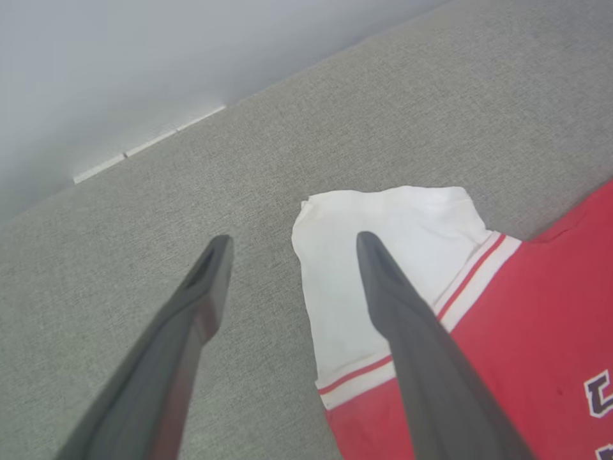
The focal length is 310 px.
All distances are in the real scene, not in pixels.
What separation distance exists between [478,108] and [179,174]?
26.8 cm

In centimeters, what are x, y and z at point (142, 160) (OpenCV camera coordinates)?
(-15.1, -6.4, 28.7)

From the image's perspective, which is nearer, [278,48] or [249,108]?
[249,108]

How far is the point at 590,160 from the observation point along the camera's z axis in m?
0.241

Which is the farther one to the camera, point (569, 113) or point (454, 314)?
point (569, 113)

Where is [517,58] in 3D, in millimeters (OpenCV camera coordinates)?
(198, -161, 278)

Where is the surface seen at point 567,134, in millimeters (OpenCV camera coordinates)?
(218, -80, 249)

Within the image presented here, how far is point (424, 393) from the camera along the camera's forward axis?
6.1 centimetres

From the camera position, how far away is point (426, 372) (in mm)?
63

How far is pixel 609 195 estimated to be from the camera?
23.1cm

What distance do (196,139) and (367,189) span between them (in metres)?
0.164

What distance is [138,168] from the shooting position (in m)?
0.284

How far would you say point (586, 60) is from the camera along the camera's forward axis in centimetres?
27.1

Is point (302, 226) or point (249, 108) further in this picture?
point (249, 108)

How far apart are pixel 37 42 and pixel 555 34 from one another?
52.0cm

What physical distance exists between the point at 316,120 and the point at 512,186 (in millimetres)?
170

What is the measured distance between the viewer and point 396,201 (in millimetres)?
235

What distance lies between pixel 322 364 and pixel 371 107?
0.215 meters

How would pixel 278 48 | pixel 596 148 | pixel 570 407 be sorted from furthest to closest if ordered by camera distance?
pixel 278 48, pixel 596 148, pixel 570 407

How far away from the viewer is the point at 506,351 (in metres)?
0.209

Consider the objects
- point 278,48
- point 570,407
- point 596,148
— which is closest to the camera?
point 570,407

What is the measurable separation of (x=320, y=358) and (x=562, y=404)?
159mm

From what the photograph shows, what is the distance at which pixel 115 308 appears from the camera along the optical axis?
240mm
